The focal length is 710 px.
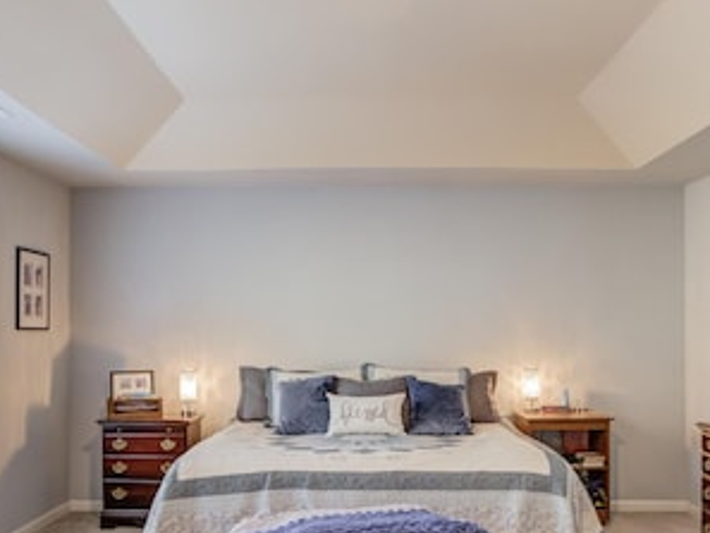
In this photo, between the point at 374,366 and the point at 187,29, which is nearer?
the point at 187,29

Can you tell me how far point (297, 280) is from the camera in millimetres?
5387

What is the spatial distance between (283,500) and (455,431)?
143 centimetres

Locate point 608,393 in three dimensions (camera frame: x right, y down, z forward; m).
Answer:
(1.92, 0.97, 5.25)

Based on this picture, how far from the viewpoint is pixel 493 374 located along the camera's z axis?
511 centimetres

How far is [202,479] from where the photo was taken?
3305 mm

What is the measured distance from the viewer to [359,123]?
15.4ft

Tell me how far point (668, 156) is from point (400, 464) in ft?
8.43

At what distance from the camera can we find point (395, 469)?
3.36m

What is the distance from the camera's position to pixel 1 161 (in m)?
4.46

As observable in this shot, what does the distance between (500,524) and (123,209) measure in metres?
3.71

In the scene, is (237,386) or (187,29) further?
(237,386)

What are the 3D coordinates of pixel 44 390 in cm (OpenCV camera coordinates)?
(-218, 89, 495)

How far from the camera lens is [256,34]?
3.74 metres

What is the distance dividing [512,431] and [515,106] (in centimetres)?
208

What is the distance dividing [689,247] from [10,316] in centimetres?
475

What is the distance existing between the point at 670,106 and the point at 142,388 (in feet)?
12.9

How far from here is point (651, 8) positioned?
3.39 meters

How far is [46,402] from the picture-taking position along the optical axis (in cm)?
498

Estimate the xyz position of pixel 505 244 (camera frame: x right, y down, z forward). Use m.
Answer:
(1.14, -0.15, 5.38)

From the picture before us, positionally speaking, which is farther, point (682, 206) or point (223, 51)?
point (682, 206)
